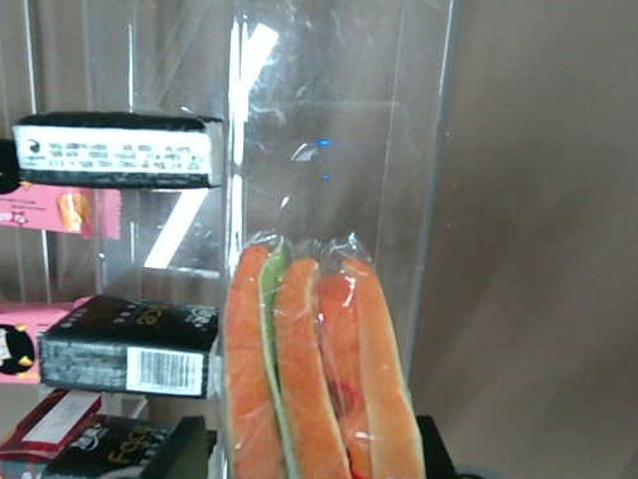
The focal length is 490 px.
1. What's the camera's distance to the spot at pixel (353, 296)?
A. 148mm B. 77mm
A
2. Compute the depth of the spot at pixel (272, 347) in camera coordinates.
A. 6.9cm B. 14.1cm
B
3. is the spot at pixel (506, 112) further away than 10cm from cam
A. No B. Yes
B
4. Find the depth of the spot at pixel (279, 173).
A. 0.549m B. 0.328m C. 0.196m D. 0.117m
B
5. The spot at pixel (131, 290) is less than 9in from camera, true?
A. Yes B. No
B
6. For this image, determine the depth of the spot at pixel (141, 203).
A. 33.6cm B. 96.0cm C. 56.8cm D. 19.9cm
A
